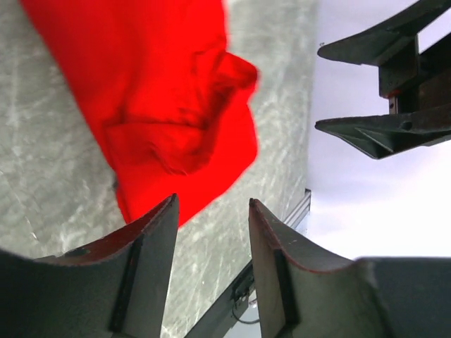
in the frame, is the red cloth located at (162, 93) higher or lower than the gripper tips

In the frame, the red cloth located at (162, 93) appears higher than the gripper tips.

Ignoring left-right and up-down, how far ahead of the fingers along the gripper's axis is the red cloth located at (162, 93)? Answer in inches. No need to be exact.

Something like 6 in.

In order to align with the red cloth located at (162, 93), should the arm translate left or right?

Hmm, left.

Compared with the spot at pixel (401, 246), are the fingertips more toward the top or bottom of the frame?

The fingertips are nearer the top of the frame than the spot at pixel (401, 246).

